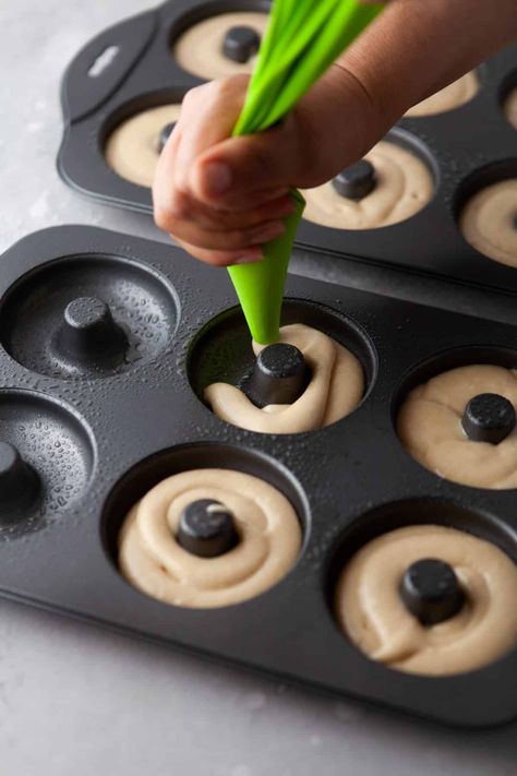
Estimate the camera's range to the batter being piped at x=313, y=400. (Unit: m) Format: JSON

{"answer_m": 0.719}

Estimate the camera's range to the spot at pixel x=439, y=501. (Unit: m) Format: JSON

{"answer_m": 0.682}

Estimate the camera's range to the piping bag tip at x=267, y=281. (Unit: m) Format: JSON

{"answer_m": 0.706}

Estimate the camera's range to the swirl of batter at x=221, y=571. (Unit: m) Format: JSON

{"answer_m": 0.663}

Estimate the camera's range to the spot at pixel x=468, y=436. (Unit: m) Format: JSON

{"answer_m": 0.717}

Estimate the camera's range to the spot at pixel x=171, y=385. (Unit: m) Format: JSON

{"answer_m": 0.724}

